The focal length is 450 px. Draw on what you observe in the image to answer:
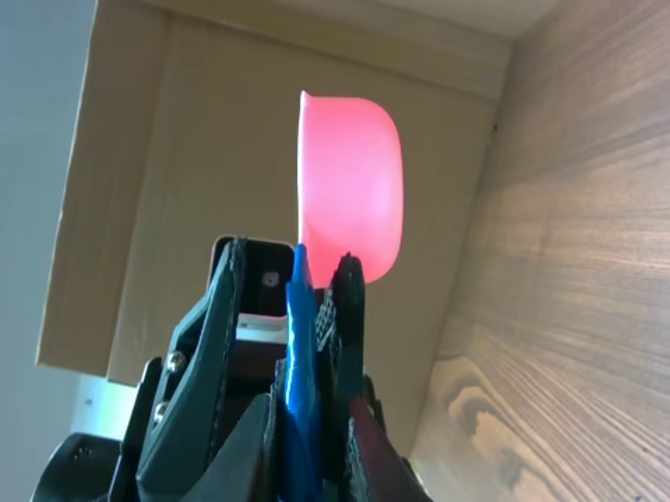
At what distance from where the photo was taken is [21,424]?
81.67 inches

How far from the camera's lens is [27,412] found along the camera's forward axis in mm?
2073

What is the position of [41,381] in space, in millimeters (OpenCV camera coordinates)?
(-1400, 623, 2068)

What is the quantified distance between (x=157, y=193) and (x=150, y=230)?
6.9 cm

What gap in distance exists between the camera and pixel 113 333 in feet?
2.669

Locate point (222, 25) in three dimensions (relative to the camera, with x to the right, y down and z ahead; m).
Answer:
(-0.196, -0.393, 0.775)

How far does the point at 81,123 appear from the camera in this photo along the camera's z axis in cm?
77.5

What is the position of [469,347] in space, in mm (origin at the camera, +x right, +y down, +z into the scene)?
(209, 151, 716)

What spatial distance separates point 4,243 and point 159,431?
2388 mm

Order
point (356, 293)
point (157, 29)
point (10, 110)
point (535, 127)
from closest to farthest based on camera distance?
point (356, 293) < point (535, 127) < point (157, 29) < point (10, 110)

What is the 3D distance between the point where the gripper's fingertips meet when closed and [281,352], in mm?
105

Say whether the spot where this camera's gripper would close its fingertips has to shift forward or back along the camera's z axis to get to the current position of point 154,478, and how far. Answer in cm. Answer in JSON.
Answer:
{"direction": "forward", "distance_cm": 4.0}

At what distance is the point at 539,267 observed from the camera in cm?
57.6

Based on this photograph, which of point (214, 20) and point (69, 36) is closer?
point (214, 20)

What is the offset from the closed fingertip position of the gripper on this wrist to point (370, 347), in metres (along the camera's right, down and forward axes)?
(0.070, 0.144, 0.744)

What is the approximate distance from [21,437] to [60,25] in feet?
6.373

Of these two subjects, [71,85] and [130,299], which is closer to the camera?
[130,299]

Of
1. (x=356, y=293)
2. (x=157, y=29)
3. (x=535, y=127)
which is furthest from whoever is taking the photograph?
(x=157, y=29)

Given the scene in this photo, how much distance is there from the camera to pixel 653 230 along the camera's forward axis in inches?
16.09

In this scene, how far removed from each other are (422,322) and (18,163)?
2.054m

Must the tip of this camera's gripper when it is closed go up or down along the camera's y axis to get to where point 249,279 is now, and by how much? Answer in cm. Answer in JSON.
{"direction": "up", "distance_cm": 2.0}

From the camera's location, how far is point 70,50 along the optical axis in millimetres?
1980

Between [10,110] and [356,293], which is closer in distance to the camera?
[356,293]

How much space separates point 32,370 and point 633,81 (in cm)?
246.8

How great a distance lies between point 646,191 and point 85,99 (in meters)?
0.832

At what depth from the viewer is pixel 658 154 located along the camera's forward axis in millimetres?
426

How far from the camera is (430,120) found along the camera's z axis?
31.70 inches
